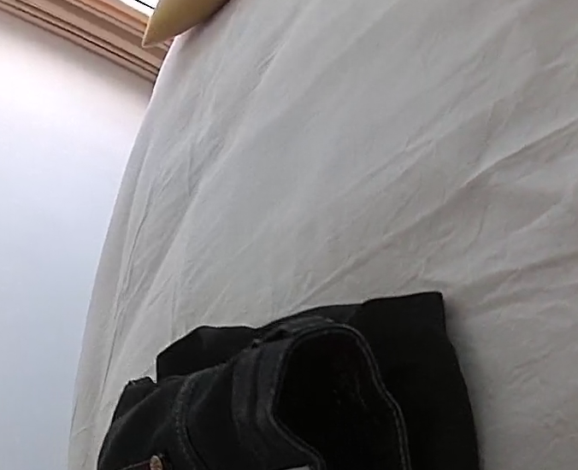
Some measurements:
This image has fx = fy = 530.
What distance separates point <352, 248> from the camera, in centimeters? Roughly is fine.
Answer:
The estimated depth of point <352, 248> from the camera is 25 centimeters.
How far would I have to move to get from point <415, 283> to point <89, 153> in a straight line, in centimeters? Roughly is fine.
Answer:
From point <415, 283> to point <89, 153> it is 196 centimeters.
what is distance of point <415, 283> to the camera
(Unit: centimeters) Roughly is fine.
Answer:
Measured from the camera, point <415, 283> is 20 centimeters away.
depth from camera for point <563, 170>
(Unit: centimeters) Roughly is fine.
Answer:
Point <563, 170> sits 17 centimeters from the camera.
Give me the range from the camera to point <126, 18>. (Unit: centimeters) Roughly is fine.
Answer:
Point <126, 18> appears at a camera distance of 232 centimeters.
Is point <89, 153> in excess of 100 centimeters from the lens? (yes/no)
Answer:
yes
